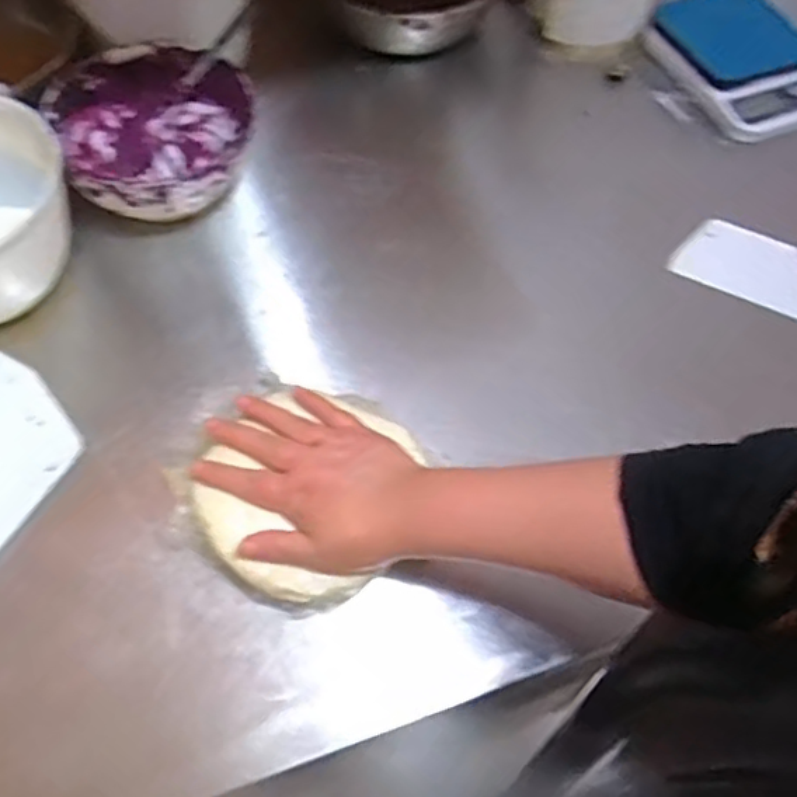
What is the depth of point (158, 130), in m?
0.683
